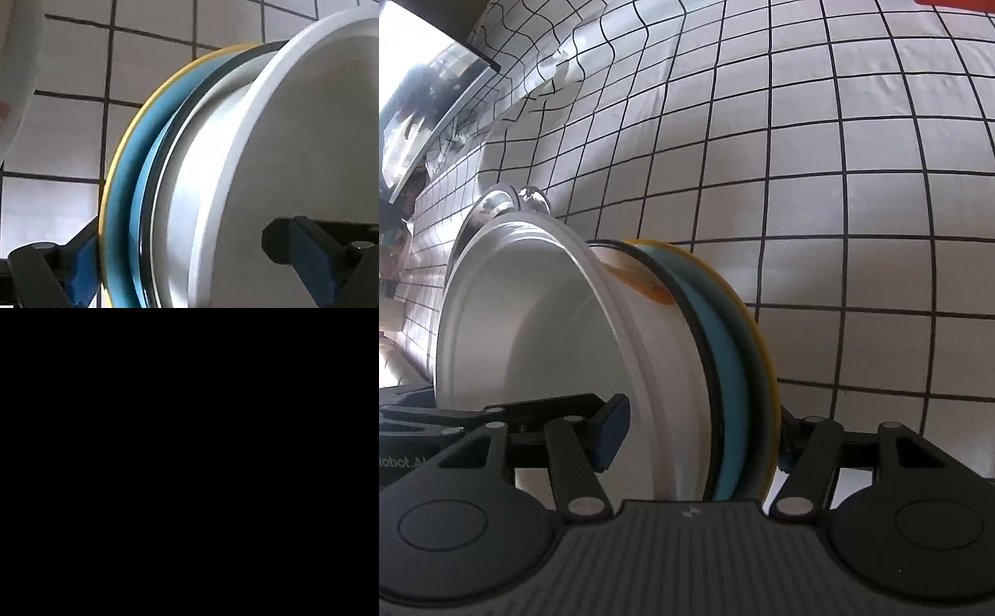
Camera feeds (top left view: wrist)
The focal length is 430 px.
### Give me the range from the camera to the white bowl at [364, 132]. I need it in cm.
I'd say 16.1 cm.

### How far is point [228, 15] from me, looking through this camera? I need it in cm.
I'd say 24.3 cm.

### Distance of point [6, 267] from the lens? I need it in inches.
I'd estimate 3.6 in.

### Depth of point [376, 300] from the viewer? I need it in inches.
Somewhere near 2.8 in.

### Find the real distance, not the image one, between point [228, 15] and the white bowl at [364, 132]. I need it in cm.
That's roughly 11.9 cm.

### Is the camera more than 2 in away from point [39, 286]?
yes

